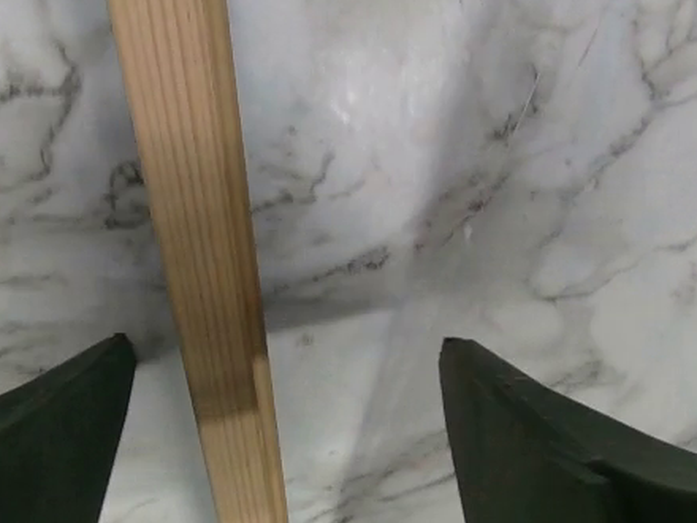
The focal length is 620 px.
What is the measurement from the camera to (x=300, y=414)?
178mm

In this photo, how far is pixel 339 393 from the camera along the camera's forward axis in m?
0.178

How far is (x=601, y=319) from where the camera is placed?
196 mm

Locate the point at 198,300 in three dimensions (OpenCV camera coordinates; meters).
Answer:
(-0.030, 0.008, 0.123)

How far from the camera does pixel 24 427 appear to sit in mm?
89

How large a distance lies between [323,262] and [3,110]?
7.7cm

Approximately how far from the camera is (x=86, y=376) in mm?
115

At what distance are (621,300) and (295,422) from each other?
10.7cm

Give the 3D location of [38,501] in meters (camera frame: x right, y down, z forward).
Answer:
(-0.049, 0.038, 0.093)

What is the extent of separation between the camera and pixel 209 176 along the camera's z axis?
112mm

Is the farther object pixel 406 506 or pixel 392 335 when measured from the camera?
pixel 406 506

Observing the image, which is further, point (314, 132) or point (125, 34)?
point (314, 132)

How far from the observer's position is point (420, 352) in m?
0.180

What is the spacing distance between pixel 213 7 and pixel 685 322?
0.598 feet

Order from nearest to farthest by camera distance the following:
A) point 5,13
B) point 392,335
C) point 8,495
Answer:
point 8,495 → point 5,13 → point 392,335

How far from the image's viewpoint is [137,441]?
165 mm

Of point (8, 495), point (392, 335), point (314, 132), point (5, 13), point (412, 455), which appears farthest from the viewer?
point (412, 455)

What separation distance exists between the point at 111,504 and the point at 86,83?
119mm

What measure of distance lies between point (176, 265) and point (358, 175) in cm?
5.0

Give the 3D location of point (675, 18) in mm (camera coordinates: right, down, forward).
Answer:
(78, -58, 152)

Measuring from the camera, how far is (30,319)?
13.8 centimetres

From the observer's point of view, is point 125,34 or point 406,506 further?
point 406,506

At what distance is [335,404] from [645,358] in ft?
0.359
